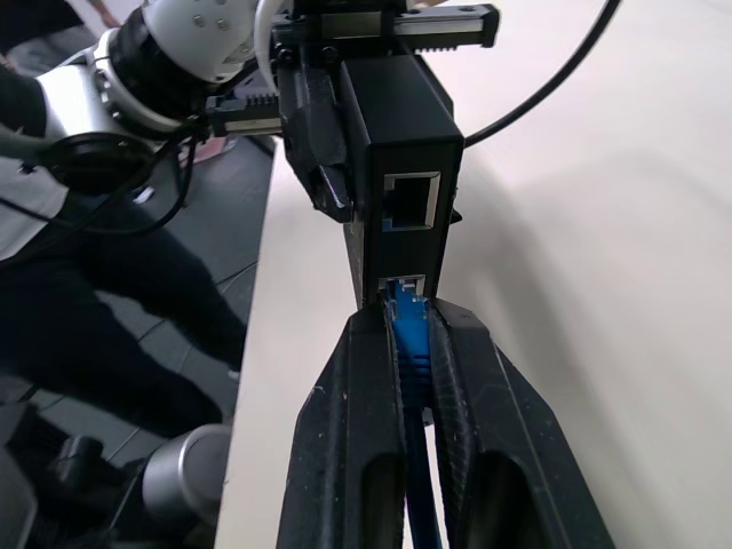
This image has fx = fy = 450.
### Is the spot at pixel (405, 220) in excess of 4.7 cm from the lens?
Yes

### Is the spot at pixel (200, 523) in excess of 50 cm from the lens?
No

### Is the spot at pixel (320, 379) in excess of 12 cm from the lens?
No

